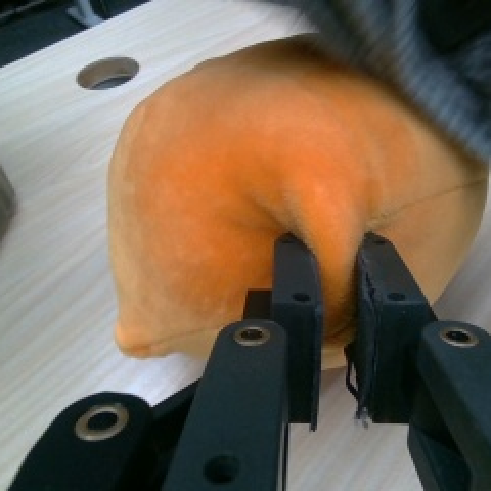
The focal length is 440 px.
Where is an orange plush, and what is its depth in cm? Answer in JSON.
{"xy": [273, 148], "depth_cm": 10.7}
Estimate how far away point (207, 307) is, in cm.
11.7
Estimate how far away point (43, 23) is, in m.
1.88
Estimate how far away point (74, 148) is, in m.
0.29
